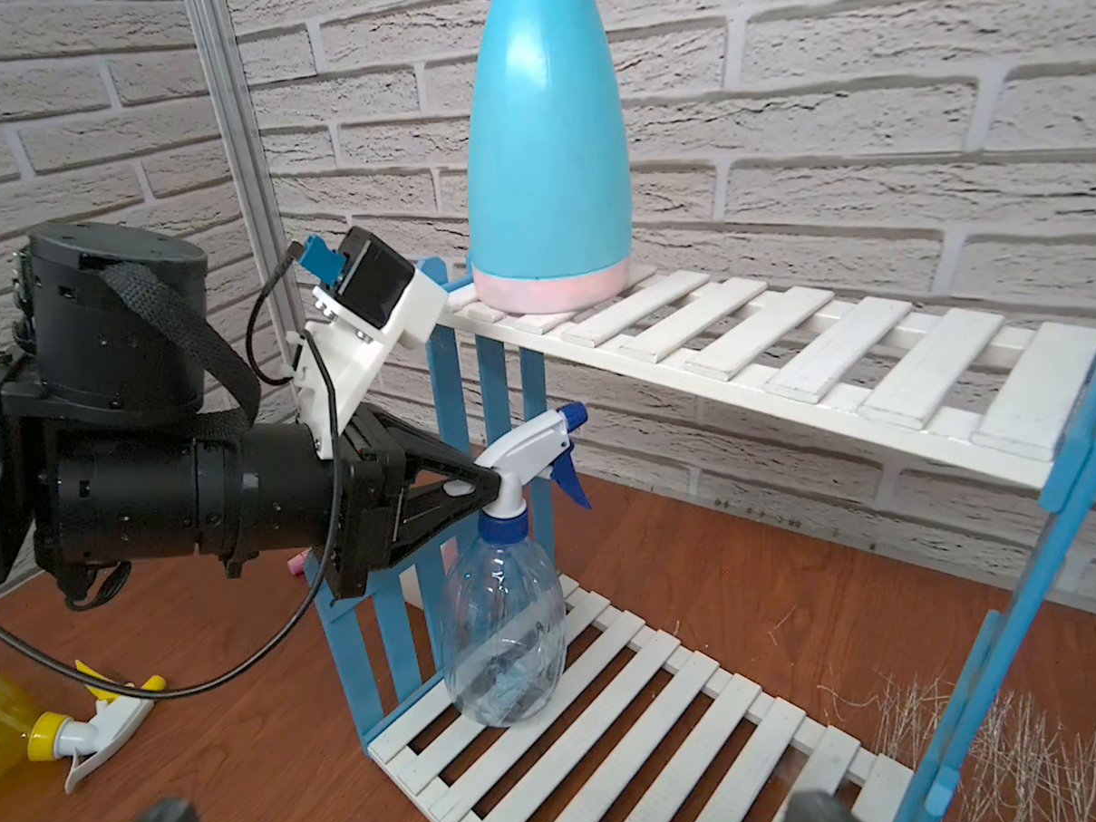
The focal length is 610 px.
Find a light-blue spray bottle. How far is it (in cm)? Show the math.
Location: (548, 155)
Endpoints: (470, 131), (624, 131)
Span in pixels = 624 - 470 = 154 px
Physical span: about 7.2 cm
Distance from the camera = focal length * physical span / span in pixels = 610 * 7.2 / 154 = 28.5 cm
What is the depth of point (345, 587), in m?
0.30
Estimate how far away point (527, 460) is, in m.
0.36
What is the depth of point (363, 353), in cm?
28.0
